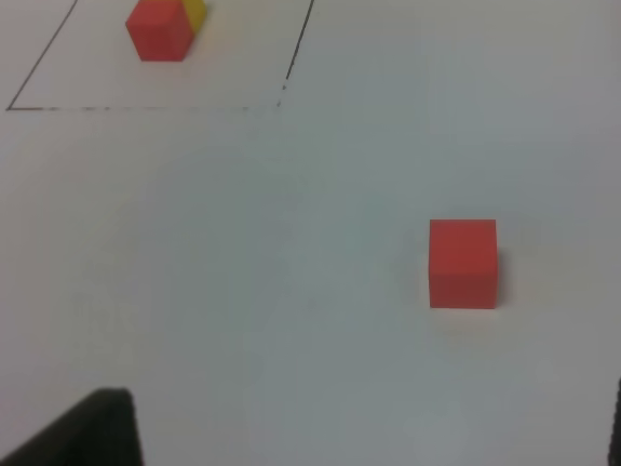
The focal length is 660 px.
Query: How wide do my fingers need to spread to hold the red cube at (462,265)?
Result: approximately 4.0 centimeters
Query: whats closer to the camera the red cube at (462,265) or the template at (232,67)
Result: the red cube
